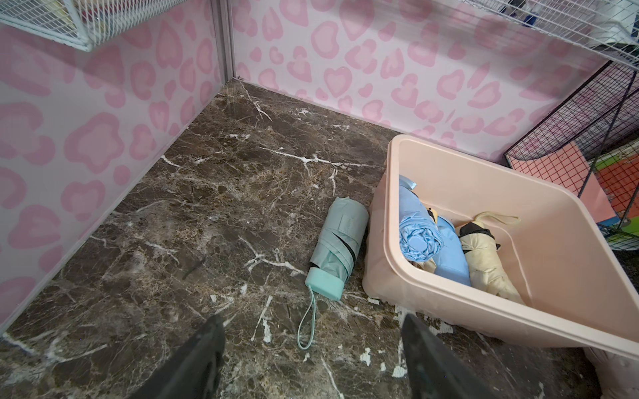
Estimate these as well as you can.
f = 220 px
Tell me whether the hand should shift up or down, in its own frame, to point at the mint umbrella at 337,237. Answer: It's down in the gripper's frame.
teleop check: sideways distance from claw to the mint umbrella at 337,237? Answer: 0.040 metres right.
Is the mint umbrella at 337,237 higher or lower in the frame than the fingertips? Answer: The mint umbrella at 337,237 is higher in the frame.
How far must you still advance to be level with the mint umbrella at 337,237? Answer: I'd say 0.220 metres.
